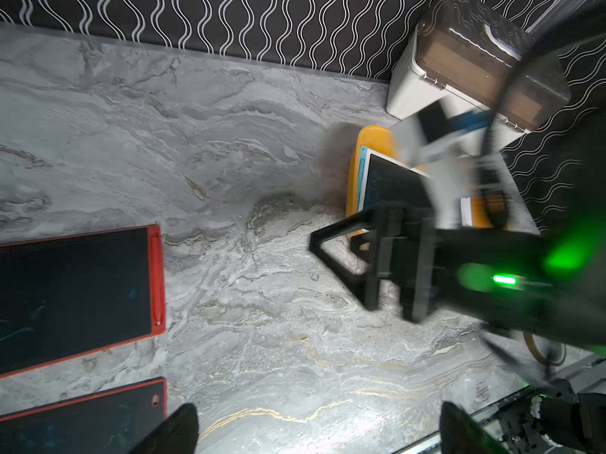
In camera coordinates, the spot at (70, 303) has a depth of 341 mm.
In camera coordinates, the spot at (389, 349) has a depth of 419 mm.
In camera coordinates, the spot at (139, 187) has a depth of 385 mm.
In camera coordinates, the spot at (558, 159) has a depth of 617 mm.
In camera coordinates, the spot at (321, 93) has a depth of 505 mm.
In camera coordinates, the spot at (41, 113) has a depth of 376 mm.
